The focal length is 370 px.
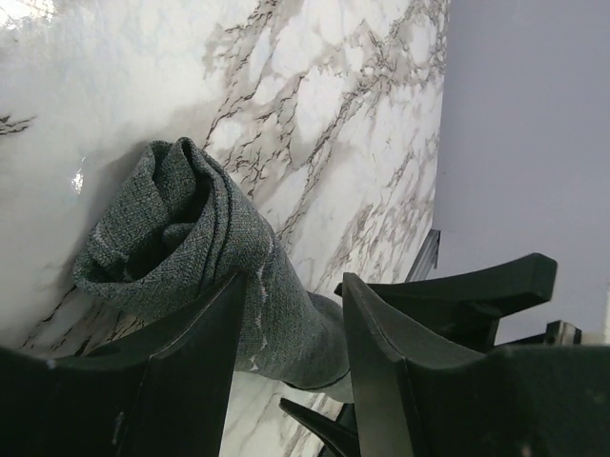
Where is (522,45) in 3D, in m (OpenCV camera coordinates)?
(0.296, -0.258, 0.507)

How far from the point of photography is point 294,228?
0.243 meters

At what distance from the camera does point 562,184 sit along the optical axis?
1.888ft

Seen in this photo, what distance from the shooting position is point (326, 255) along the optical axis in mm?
297

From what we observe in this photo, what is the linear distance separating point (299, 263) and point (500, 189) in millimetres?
500

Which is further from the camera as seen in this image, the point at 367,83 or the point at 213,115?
the point at 367,83

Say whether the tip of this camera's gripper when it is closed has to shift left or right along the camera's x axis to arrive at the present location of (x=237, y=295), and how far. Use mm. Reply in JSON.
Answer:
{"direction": "left", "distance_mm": 19}

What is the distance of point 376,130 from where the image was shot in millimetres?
340

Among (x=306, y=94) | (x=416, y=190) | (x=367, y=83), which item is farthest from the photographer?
(x=416, y=190)

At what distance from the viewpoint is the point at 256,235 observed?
146 millimetres

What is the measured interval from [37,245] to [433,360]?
11.3 centimetres

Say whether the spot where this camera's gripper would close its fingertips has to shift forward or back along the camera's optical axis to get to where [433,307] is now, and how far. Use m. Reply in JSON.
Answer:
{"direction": "forward", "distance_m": 0.049}

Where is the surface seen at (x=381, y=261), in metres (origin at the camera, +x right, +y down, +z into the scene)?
(0.088, 0.033, 0.442)

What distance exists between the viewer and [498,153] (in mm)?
594

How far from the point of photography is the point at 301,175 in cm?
23.8

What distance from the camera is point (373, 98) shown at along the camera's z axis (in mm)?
320

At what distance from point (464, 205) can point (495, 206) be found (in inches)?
1.95

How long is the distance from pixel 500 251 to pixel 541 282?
1.924ft

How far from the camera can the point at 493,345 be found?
0.195m

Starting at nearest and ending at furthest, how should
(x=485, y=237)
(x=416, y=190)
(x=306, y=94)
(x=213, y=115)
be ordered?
(x=213, y=115)
(x=306, y=94)
(x=416, y=190)
(x=485, y=237)

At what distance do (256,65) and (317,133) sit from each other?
0.247ft

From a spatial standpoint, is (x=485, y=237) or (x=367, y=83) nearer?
(x=367, y=83)

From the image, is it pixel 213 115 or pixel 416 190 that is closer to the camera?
pixel 213 115

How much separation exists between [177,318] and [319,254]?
0.640 ft

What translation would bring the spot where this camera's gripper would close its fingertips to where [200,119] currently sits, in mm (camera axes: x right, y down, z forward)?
(-38, -66, 7)

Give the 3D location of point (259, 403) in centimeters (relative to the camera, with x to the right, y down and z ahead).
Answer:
(-3.2, 11.4, 24.9)

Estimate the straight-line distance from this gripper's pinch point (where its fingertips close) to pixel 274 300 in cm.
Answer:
1.7
